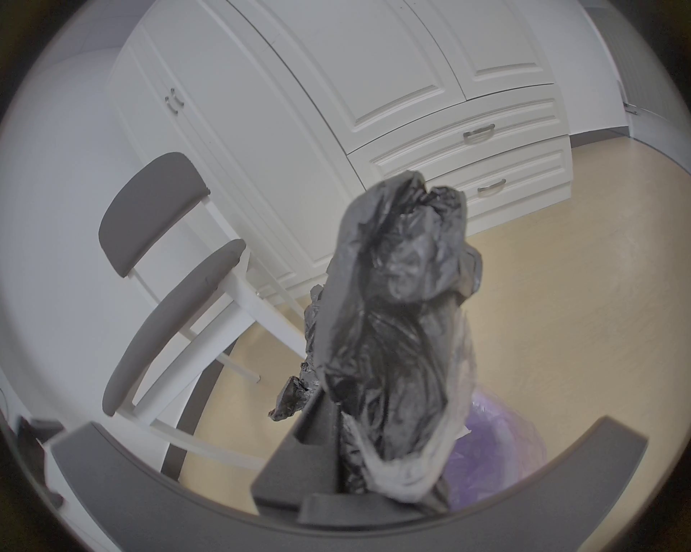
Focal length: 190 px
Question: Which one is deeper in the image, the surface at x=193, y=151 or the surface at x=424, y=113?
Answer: The surface at x=193, y=151.

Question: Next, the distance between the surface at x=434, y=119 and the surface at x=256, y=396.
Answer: Approx. 1.085 m.

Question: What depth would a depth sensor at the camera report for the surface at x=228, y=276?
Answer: Approx. 0.196 m.

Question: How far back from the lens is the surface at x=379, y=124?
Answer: Approx. 0.435 m.

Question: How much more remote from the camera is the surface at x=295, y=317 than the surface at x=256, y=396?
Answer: Approx. 0.270 m.

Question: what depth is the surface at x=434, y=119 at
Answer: Approx. 0.397 m.

